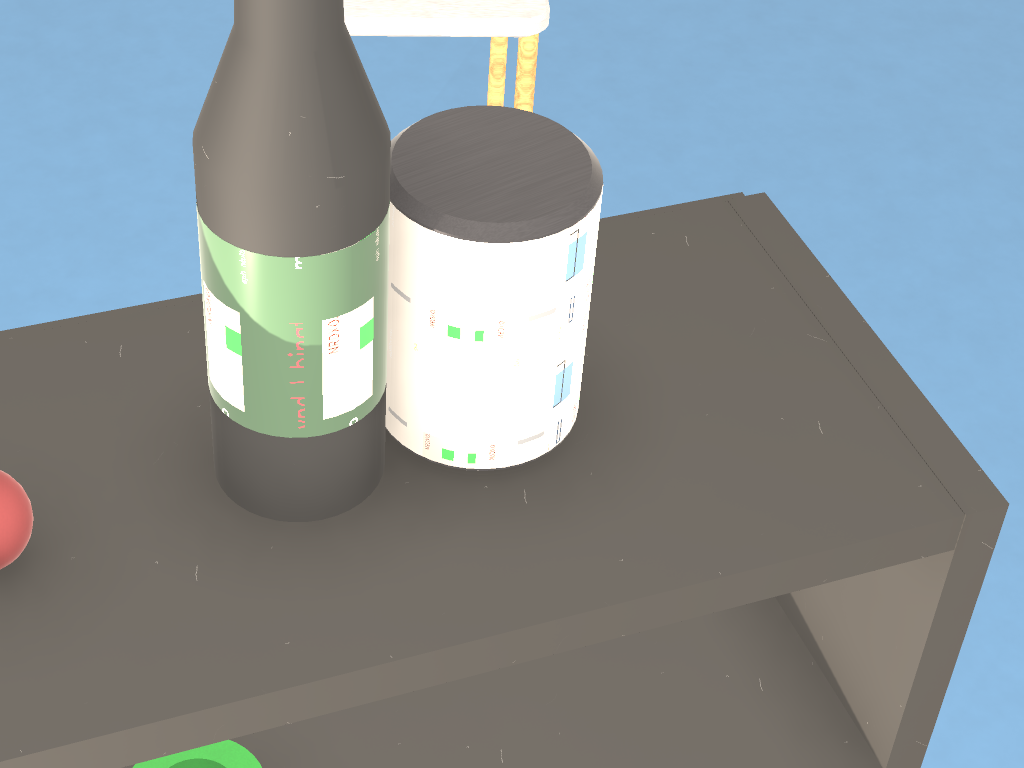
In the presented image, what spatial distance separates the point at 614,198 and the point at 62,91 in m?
0.970

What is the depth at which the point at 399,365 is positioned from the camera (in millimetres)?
644

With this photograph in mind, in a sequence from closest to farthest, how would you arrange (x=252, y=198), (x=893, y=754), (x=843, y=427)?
1. (x=252, y=198)
2. (x=843, y=427)
3. (x=893, y=754)

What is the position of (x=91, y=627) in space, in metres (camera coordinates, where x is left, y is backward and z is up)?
(0.135, -0.602, -0.078)

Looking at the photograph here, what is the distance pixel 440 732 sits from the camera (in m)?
0.764

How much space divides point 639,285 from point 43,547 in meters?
0.258

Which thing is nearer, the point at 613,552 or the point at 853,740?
the point at 613,552

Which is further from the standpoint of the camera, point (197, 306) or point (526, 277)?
point (197, 306)

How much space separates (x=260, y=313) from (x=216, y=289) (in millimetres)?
17

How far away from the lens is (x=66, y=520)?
25.04 inches

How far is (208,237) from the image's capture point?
1.890ft

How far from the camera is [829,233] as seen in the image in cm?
305.3

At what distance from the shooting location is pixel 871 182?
10.387 feet

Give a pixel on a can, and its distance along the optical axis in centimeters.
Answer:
(488,285), 60.4 centimeters

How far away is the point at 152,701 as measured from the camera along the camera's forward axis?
22.90 inches

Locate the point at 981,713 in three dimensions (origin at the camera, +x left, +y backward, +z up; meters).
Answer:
(-0.583, -2.333, -0.409)

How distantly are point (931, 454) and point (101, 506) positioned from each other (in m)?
0.297

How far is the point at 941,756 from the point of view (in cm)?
228.0
